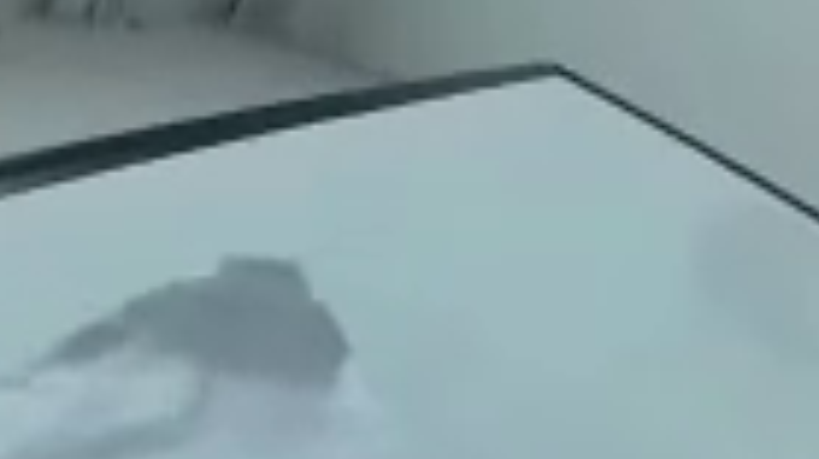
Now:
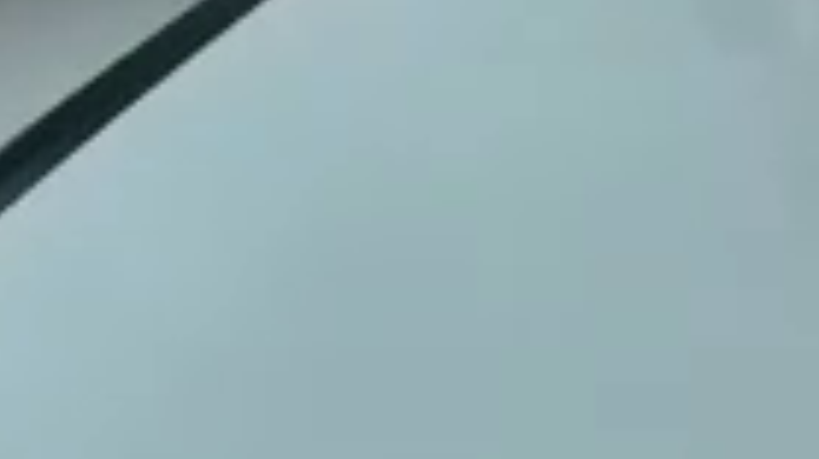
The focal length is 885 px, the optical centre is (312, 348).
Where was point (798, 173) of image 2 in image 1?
[686, 405]
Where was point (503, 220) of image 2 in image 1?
[409, 348]
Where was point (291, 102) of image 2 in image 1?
[283, 207]
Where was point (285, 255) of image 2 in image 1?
[220, 308]
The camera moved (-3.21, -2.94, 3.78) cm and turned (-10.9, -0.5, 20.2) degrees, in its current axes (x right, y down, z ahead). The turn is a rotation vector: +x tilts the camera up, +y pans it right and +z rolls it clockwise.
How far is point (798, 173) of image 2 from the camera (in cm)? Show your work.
Match in image 1: (686, 405)
Lens distortion: too large to triangulate
Estimated depth ≈ 27.8 cm
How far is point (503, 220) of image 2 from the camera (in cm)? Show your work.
Match in image 1: (409, 348)
Lens distortion: small
Without the rotation = (409, 348) rotated by (10.9, 0.5, -20.2) degrees = (383, 145)
Disparity in x = 383 - 503 = -120 px
Pixels from centre = 383 - 312 = 71 px
Depth = (focal length · move right - pixels from centre · move ahead) / disparity = (885 · (-3.21) - 71 · 3.78) / (-120) = (-2840.85 - 268.38) / (-120) = -3109.23 / (-120) = 25.9 cm
